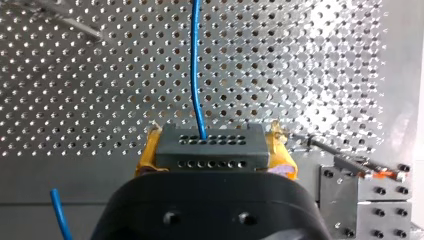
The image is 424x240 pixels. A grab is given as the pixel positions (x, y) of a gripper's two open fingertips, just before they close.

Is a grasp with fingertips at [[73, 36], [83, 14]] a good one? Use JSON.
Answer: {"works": true}

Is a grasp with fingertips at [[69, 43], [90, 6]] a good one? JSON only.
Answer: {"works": true}

